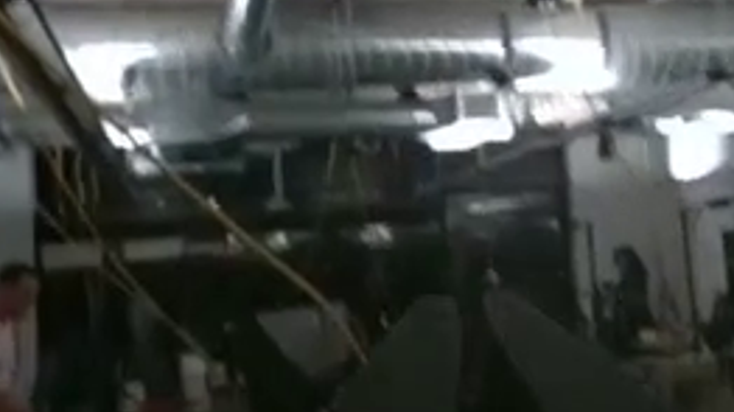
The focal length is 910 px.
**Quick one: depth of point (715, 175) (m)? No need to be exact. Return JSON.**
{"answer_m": 5.1}

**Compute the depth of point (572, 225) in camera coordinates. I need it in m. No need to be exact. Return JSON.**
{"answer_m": 5.1}

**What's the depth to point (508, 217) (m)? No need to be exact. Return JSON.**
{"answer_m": 5.1}

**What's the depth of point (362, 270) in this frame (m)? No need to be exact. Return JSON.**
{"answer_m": 4.9}

